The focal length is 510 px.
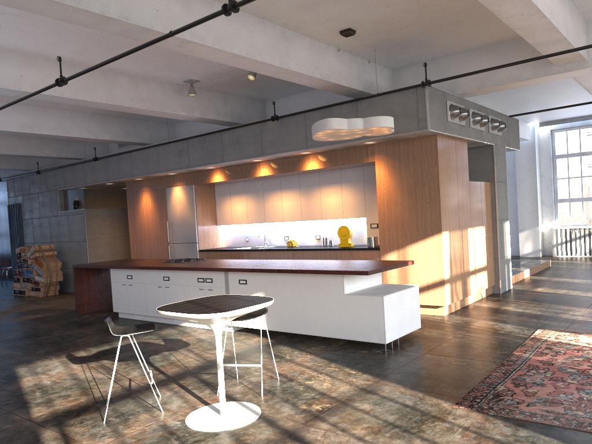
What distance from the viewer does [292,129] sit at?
28.1 feet

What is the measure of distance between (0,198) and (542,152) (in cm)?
1824

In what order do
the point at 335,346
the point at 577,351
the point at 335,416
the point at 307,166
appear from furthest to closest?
the point at 307,166 → the point at 335,346 → the point at 577,351 → the point at 335,416

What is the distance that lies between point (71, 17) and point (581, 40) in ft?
19.5

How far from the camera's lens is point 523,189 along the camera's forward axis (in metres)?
15.4

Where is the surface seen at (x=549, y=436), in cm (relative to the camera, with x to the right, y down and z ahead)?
(160, 140, 354)

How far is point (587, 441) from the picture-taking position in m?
3.42

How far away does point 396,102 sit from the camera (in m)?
7.36

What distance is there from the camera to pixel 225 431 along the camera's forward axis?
155 inches

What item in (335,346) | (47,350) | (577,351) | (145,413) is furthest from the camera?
(47,350)

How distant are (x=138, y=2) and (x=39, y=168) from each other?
484 inches

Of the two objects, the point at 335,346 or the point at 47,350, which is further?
the point at 47,350

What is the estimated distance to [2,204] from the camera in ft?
59.3

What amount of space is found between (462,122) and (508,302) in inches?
120

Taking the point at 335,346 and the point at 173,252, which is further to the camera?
the point at 173,252

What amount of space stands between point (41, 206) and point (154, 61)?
28.7 feet

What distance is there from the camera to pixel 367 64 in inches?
312

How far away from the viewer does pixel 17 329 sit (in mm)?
8718

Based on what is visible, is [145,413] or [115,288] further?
[115,288]

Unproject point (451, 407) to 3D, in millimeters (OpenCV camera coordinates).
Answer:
(1090, 1415, 4160)

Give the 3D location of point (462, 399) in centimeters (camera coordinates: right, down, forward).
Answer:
(121, 140, 430)

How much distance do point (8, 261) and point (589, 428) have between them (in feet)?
63.4

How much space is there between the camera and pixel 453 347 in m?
5.93
